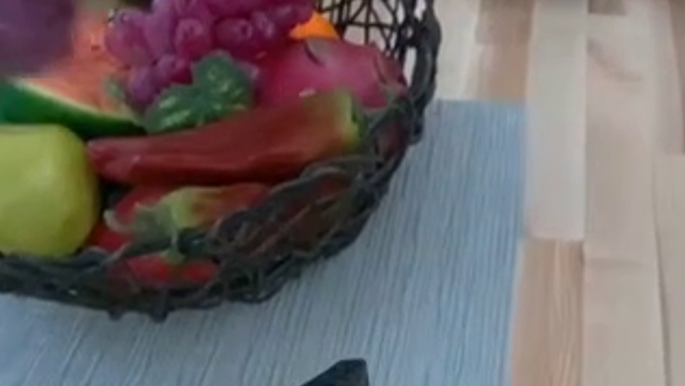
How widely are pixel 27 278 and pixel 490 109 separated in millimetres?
311

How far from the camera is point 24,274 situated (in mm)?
332

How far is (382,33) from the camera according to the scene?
1.622ft

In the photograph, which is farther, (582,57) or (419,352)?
(582,57)

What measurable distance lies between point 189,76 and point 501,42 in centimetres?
27.9

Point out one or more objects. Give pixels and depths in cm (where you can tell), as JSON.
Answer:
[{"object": "dark wire basket", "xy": [347, 152]}, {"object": "yellow-green apple", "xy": [3, 189], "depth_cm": 34.2}]

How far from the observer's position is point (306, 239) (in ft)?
1.174

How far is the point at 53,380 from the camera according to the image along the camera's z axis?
0.403 meters

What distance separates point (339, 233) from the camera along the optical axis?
381 millimetres

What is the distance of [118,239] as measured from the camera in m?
0.333

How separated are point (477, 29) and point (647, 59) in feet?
0.449

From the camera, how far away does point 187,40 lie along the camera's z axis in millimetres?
373

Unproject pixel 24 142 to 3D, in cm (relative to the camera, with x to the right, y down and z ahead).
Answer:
(-13.8, -2.1, 35.0)

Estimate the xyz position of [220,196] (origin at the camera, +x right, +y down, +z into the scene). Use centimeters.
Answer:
(-5.3, 0.2, 33.3)

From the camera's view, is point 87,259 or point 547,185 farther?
point 547,185

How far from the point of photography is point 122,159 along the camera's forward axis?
1.145 feet

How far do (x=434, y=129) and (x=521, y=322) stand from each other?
0.170 metres

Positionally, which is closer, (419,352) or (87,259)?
(87,259)
